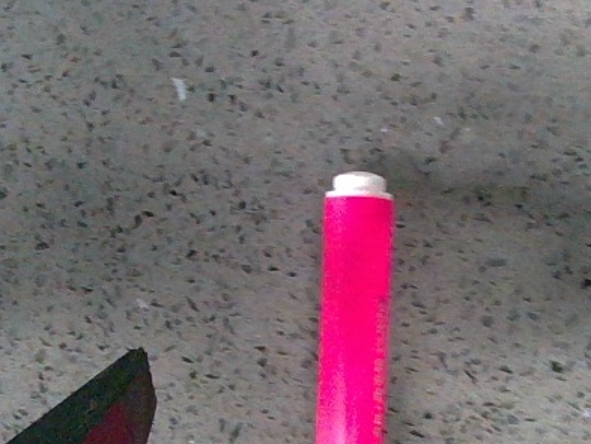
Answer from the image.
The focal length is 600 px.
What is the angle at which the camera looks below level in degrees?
82
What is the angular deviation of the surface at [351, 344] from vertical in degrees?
85
